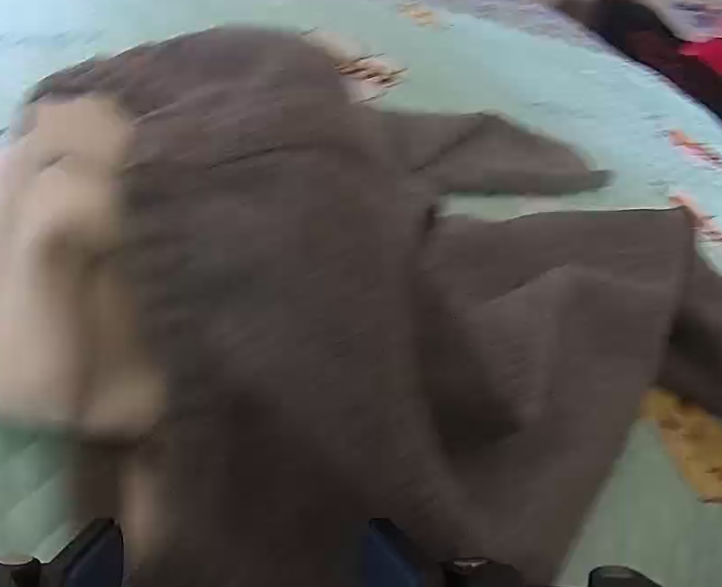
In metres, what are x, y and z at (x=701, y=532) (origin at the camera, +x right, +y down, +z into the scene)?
(0.162, 0.103, 0.267)

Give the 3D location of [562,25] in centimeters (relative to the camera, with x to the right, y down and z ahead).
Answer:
(43.7, -56.1, 128.4)

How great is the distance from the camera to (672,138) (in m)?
0.83

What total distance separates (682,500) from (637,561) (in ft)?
0.18

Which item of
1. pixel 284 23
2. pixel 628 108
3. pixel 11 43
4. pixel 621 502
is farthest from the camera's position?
pixel 628 108

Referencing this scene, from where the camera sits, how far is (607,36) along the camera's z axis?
184.8 centimetres

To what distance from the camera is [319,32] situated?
67.0 cm

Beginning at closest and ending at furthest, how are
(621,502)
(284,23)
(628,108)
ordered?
1. (621,502)
2. (284,23)
3. (628,108)

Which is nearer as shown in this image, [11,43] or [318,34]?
[11,43]

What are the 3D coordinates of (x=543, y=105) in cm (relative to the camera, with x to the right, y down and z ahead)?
(20.5, -20.8, 70.4)

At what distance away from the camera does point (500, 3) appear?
1251 millimetres

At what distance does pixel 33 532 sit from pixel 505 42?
92.8 cm

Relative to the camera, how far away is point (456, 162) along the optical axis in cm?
47.2

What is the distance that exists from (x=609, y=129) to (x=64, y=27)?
0.59m

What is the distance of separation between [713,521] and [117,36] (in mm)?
558

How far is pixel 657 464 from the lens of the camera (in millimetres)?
291

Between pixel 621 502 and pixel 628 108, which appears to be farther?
pixel 628 108

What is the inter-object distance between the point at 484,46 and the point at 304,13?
0.868 ft

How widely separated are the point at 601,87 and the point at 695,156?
18.2 cm

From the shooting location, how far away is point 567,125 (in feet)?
2.22

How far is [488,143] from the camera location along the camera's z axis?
0.52 m

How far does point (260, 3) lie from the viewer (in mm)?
721
